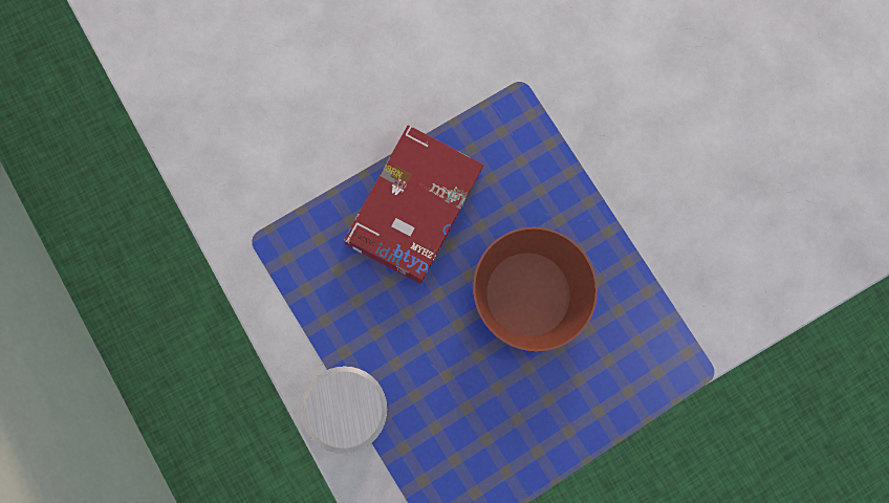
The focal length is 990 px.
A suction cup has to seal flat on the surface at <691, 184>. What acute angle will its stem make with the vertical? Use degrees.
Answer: 0 degrees
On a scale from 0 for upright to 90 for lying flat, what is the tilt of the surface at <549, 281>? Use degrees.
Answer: 90 degrees
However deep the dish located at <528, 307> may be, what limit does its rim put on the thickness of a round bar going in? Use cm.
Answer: 10.7 cm
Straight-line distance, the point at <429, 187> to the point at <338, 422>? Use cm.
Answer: 24.4 cm
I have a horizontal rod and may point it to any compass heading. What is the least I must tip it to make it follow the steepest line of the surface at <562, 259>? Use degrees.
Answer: 63 degrees
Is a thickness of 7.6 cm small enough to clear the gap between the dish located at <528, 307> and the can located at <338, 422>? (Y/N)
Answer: Y
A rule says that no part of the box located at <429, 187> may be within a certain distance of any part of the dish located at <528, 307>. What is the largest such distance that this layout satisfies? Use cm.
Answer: 3.8 cm
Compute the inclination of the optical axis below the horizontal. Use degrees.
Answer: 78 degrees
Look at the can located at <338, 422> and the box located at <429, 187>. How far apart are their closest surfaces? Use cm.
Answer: 10.0 cm
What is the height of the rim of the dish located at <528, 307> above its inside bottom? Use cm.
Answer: 3.7 cm
